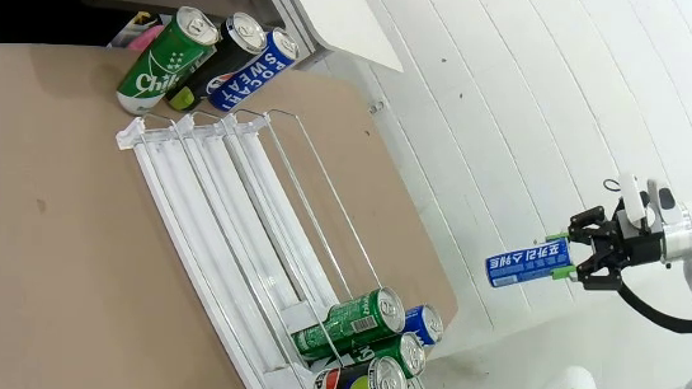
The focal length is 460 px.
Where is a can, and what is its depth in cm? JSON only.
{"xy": [531, 262], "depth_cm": 65.2}
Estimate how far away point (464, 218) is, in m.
1.878
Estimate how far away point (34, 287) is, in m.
0.308
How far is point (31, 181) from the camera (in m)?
0.330
